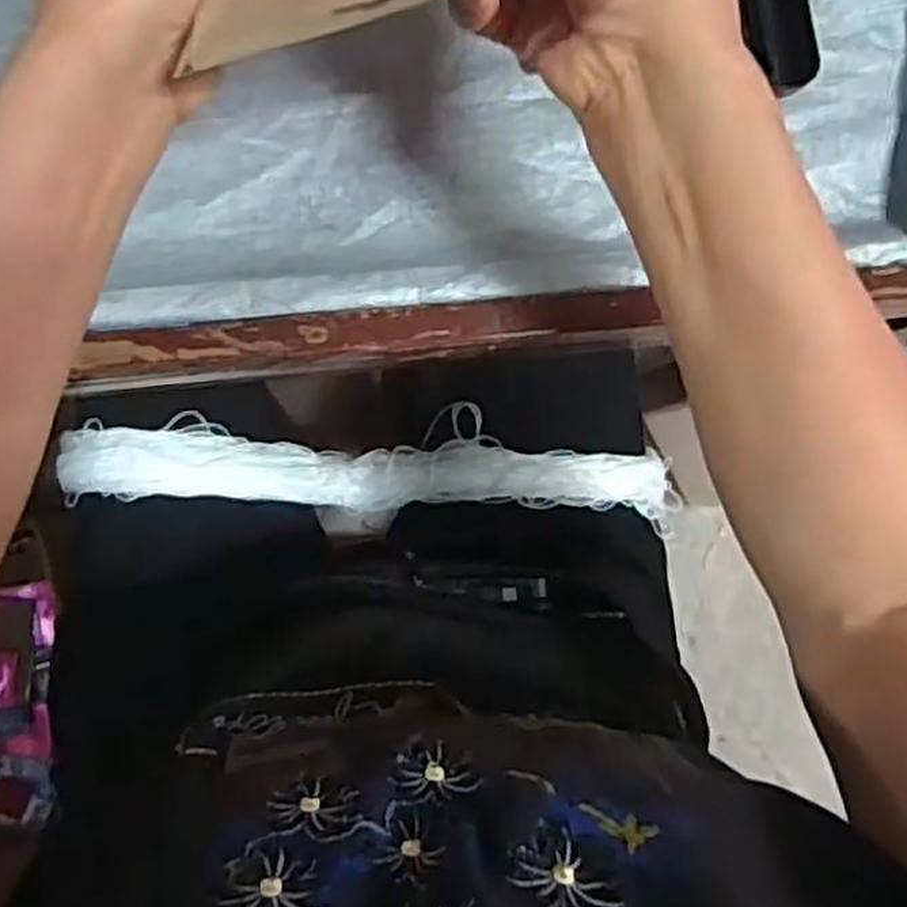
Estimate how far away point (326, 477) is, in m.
0.571
